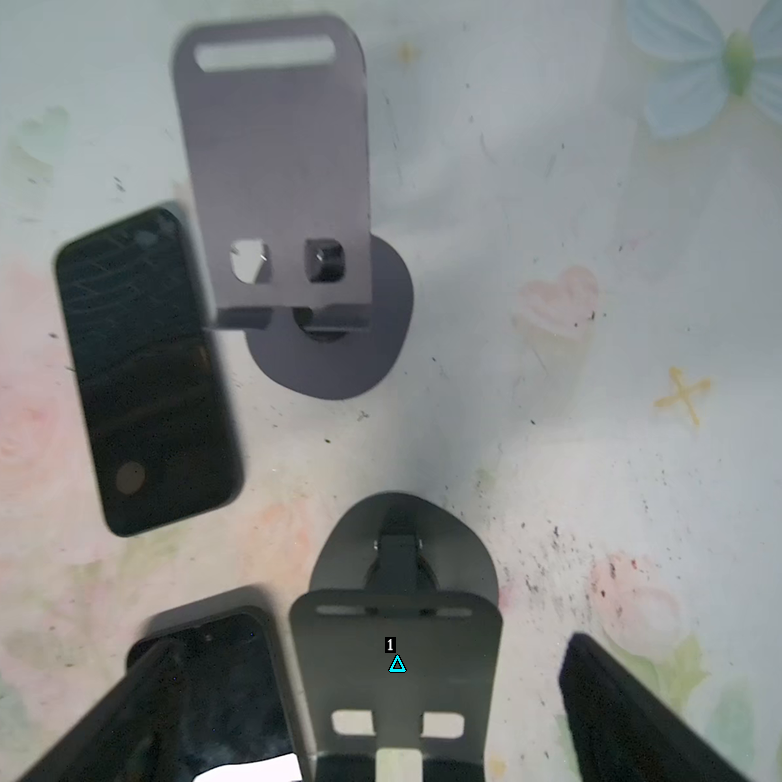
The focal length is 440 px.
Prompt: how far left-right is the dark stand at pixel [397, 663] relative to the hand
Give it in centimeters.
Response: right by 1.0 centimetres

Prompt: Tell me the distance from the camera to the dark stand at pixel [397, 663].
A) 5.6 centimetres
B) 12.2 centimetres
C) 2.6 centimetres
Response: B

